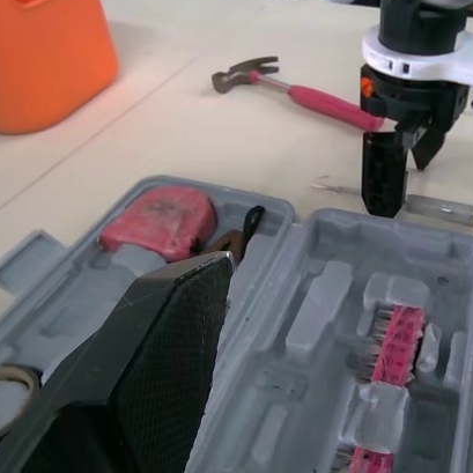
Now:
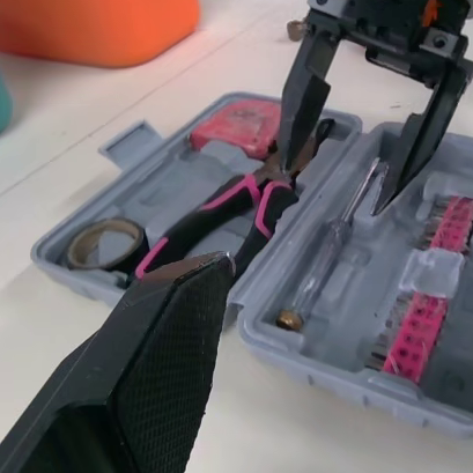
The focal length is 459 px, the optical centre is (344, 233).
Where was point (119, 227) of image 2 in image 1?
[11, 375]
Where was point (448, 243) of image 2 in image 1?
[391, 373]
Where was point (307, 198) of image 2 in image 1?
[233, 322]
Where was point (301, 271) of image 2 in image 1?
[228, 423]
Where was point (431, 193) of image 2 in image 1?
[372, 301]
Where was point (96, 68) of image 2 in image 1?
out of view
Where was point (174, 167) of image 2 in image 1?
[81, 279]
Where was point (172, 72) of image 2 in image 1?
[86, 139]
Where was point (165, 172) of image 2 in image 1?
[71, 289]
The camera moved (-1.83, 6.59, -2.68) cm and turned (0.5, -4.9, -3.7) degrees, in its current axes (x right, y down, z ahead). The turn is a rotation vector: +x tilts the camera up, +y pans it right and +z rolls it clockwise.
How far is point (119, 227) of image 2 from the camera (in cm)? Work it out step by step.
In image 1: (11, 375)
Lens distortion: small
Without the rotation = (11, 375) rotated by (-0.5, 4.9, 3.7) degrees = (59, 352)
Disparity in y = 352 - 227 = 125 px
Pixels from centre = 352 - 233 = 119 px
Depth = (focal length * move down - pixels from centre * move ahead) / disparity = (459 * 6.59 - 119 * (-2.68)) / 125 = (3024.81 - (-318.92)) / 125 = 3343.73 / 125 = 26.7 cm
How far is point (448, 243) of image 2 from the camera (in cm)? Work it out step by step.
In image 1: (391, 373)
Lens distortion: small
Without the rotation = (391, 373) rotated by (-0.5, 4.9, 3.7) degrees = (422, 383)
Disparity in y = 383 - 243 = 140 px
Pixels from centre = 383 - 233 = 150 px
Depth = (focal length * move down - pixels from centre * move ahead) / disparity = (459 * 6.59 - 150 * (-2.68)) / 140 = (3024.81 - (-402)) / 140 = 3426.81 / 140 = 24.5 cm
